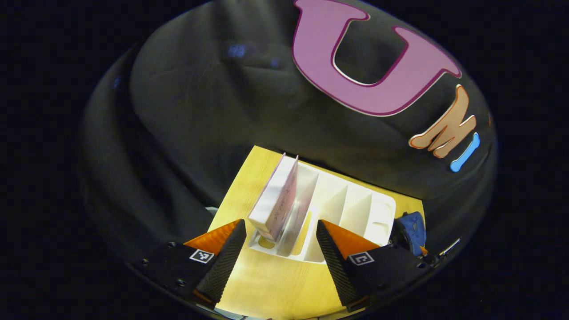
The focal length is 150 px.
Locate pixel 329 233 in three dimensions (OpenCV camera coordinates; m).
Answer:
(0.041, 0.073, 0.112)

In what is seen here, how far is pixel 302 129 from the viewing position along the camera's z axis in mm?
384

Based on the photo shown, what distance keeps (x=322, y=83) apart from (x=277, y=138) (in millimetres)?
249

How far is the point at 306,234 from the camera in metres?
0.381

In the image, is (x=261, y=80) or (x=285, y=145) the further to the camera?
(x=285, y=145)

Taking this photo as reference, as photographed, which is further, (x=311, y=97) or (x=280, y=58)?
(x=311, y=97)

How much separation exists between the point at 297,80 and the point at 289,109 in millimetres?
91

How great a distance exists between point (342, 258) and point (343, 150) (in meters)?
0.394

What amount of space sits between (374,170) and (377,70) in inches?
15.66

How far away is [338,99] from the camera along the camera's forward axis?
26.5cm

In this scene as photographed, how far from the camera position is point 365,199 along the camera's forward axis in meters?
0.353

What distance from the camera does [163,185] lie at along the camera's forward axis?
14.27 inches

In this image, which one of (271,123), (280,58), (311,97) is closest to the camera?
(280,58)

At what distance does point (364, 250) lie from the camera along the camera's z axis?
0.248 feet

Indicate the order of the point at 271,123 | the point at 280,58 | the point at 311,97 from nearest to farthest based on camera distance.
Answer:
the point at 280,58, the point at 311,97, the point at 271,123

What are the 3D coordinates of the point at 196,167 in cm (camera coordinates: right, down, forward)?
(-32.6, 1.9, 45.3)

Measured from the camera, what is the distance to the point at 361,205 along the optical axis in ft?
1.188

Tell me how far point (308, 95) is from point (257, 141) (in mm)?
255

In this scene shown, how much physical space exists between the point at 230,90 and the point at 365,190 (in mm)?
446

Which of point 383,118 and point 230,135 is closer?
point 383,118

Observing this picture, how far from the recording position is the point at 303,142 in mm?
440

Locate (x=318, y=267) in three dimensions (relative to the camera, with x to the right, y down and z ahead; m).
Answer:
(0.103, 0.365, 0.315)

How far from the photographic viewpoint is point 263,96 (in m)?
0.306
